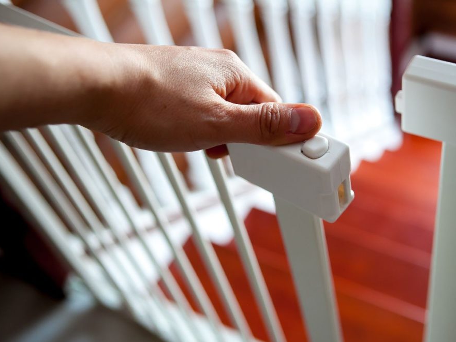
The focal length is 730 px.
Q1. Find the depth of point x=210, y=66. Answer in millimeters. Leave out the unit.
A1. 484

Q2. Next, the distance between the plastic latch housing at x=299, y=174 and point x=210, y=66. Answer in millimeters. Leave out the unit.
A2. 102

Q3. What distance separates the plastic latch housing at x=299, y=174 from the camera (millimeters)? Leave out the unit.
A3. 448

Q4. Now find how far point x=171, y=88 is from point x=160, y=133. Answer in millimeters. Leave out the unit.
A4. 31

